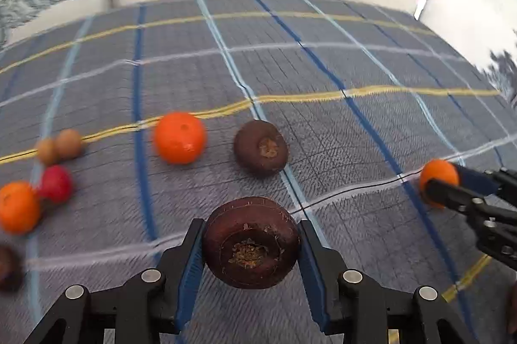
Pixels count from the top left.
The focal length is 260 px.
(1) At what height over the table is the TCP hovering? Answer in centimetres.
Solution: 3.5
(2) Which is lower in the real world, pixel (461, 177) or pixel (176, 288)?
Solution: pixel (461, 177)
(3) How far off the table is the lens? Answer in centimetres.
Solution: 16.0
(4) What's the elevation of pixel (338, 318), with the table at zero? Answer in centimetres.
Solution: 8.6
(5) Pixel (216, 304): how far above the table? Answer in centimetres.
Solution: 0.0
